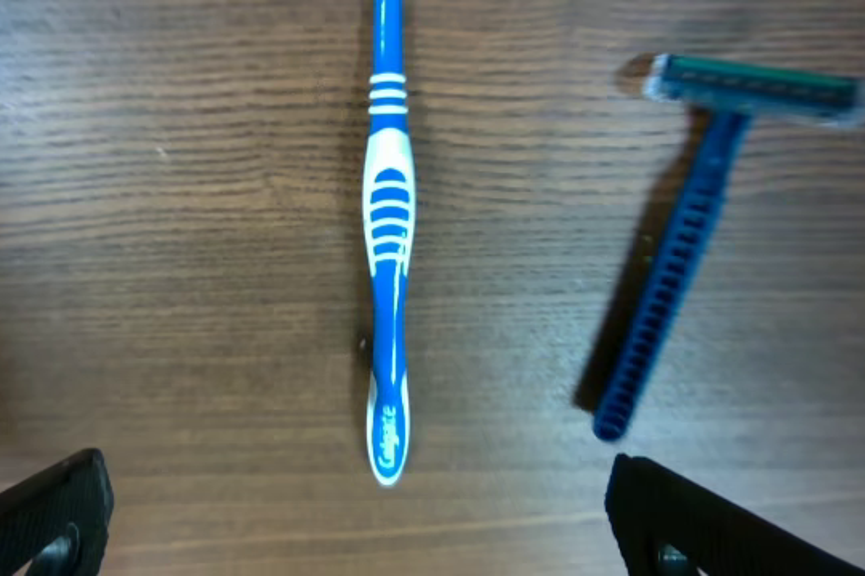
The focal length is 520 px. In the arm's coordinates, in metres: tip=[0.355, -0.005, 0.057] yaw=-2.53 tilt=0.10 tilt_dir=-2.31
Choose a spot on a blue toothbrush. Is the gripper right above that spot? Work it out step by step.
Blue toothbrush: at (388, 173)
Going straight down, the gripper lands at: (351, 317)
Error right in the image ≈ 0.009 m
Error up in the image ≈ 0.045 m
Image right, in the arm's axes = (cos(yaw), sin(yaw)) = (cos(-2.53), sin(-2.53)) = (-0.819, -0.574)
Image up, in the arm's axes = (-sin(yaw), cos(yaw)) = (0.574, -0.819)
Move = error right · image right + error up · image up = 0.009 · (-0.819, -0.574) + 0.045 · (0.574, -0.819) = (0.018, -0.042) m
Target = tip + move = (0.355, -0.005) + (0.018, -0.042) = (0.373, -0.047) m
Distance to move = √(0.018² + (-0.042)²) = 0.046 m
Lined up (within 0.02 m)? 0.046 ≥ 0.02, so no
